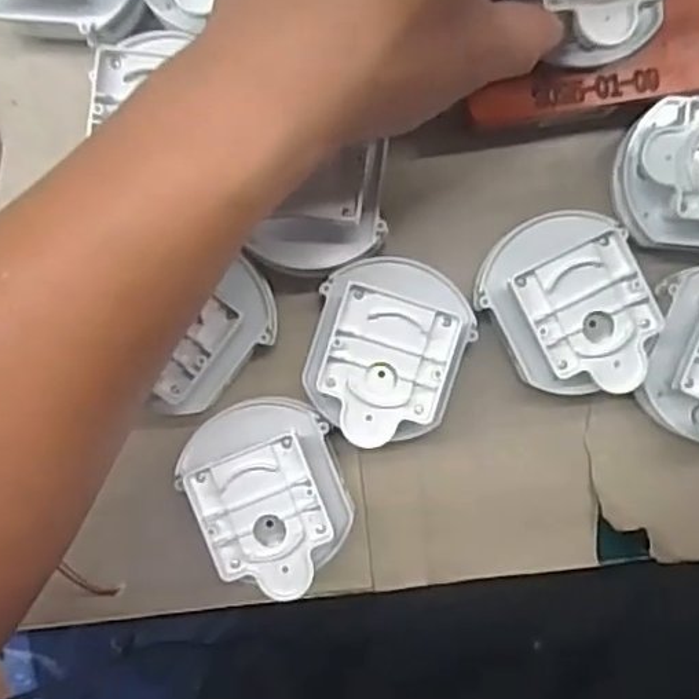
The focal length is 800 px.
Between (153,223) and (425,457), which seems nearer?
(153,223)

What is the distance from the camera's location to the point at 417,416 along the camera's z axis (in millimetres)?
293

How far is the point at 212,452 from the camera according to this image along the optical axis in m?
0.31

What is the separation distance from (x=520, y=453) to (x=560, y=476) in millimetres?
19

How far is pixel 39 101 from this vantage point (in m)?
0.34

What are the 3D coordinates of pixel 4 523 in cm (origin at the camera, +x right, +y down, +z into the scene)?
(-9.6, 4.8, 22.6)

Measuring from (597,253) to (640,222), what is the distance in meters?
0.04

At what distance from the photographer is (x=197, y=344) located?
0.29 m

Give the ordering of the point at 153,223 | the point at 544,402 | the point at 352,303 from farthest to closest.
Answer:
the point at 544,402 → the point at 352,303 → the point at 153,223

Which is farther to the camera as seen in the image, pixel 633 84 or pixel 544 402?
pixel 544 402

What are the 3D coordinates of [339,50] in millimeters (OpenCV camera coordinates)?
(-2, -79, 210)

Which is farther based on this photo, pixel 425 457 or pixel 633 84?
pixel 425 457

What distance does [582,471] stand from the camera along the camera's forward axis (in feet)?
1.11

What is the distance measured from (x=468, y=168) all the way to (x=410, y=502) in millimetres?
147

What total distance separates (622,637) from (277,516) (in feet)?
0.43

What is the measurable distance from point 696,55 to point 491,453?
0.18 metres

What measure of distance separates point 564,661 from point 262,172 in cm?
20.4

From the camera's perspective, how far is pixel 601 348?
0.29 metres

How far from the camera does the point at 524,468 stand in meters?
0.34

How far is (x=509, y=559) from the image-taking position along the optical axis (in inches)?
13.52

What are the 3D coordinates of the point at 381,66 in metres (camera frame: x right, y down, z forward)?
(0.009, -0.077, 0.216)

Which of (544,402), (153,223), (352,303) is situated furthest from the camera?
(544,402)

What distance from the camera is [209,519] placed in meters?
0.29
